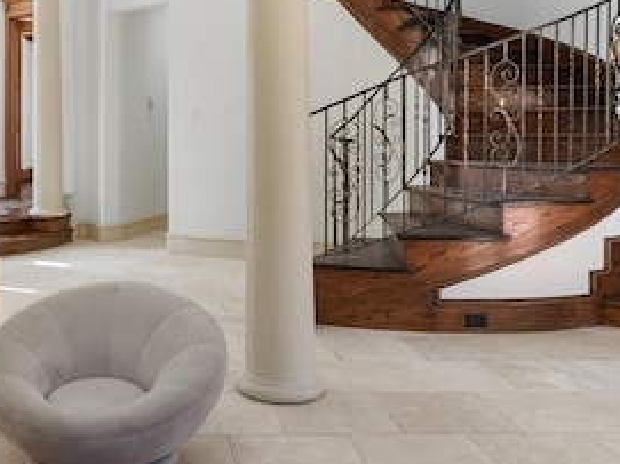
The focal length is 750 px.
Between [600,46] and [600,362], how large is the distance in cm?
346

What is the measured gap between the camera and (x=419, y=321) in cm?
523

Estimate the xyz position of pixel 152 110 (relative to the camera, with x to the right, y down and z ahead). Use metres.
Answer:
(-1.99, -1.53, 9.21)

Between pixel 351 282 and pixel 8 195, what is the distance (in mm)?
6523

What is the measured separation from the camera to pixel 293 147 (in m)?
3.59

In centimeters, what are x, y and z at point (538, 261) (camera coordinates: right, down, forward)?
(145, 17, 542)

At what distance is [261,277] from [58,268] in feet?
12.5

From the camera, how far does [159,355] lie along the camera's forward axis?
290 centimetres

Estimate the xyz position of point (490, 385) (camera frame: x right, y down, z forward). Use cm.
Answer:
(87, 75, 419)

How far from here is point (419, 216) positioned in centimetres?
612

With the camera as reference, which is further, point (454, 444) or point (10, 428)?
point (454, 444)

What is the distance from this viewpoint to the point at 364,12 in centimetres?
706

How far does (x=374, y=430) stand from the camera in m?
3.45

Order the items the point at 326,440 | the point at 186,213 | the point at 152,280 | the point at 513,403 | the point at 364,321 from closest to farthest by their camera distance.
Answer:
1. the point at 326,440
2. the point at 513,403
3. the point at 364,321
4. the point at 152,280
5. the point at 186,213

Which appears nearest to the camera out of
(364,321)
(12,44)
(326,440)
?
(326,440)

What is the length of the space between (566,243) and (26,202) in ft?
21.3

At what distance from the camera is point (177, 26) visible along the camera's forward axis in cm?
760

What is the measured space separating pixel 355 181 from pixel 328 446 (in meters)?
4.03

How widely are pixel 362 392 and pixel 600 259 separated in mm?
2418

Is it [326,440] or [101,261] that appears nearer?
[326,440]

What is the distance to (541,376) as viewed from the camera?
4.40m

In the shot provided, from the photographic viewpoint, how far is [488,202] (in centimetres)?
539

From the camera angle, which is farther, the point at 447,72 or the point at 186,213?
the point at 186,213
